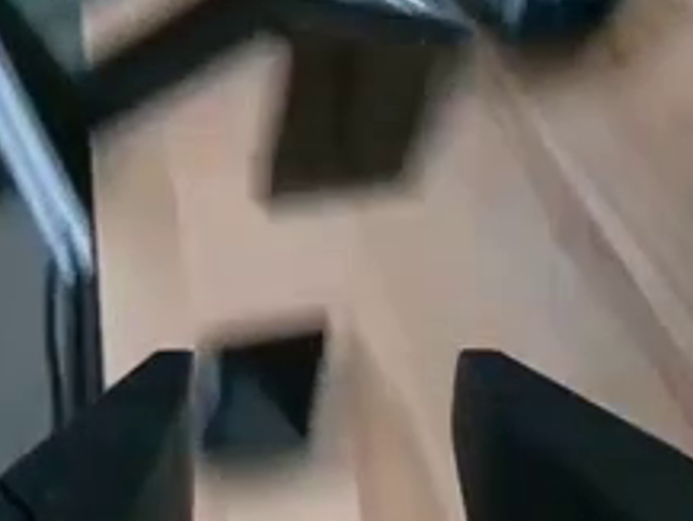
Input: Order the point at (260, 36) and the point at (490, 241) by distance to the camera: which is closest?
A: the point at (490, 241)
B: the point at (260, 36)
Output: A
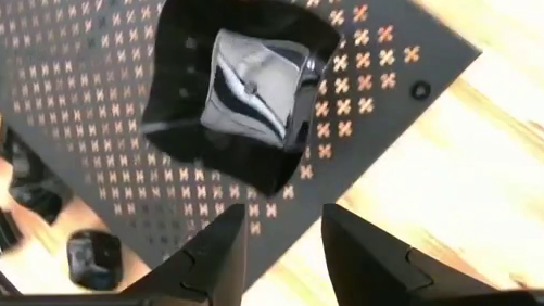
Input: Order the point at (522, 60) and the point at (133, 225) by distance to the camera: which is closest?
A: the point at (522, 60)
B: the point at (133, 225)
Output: B
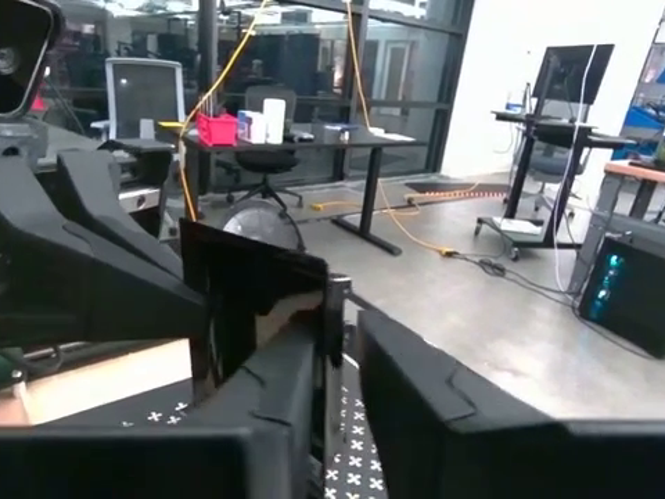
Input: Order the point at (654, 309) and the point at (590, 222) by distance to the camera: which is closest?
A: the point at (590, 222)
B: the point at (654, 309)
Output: B
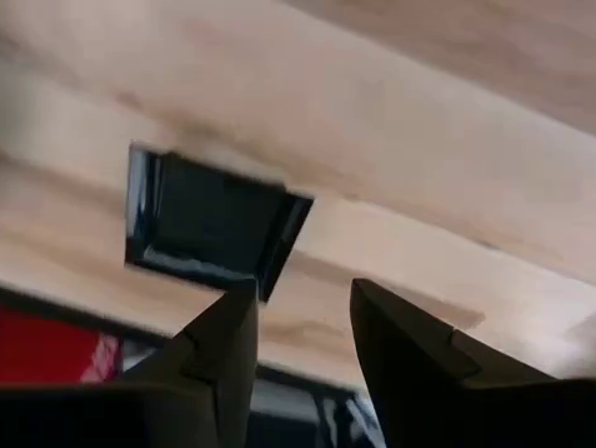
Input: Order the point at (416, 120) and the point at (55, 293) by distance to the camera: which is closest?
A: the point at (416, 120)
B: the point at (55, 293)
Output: A
